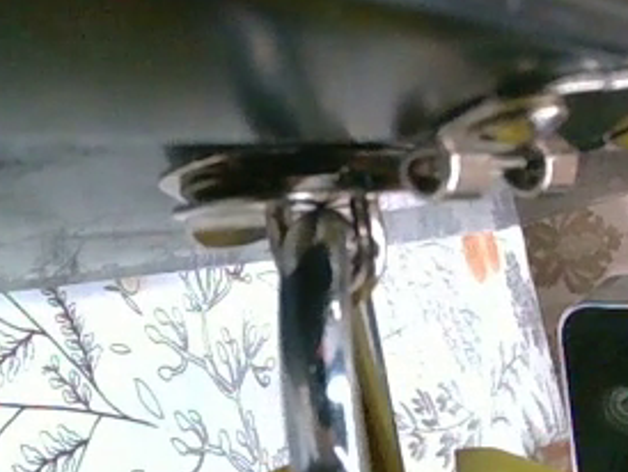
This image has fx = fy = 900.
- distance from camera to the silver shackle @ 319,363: 5.3 centimeters.
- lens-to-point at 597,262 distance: 62.1 centimeters.
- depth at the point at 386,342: 32.4 centimeters.
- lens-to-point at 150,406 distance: 19.6 centimeters.
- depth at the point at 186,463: 20.3 centimeters.
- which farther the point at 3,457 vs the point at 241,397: The point at 241,397.
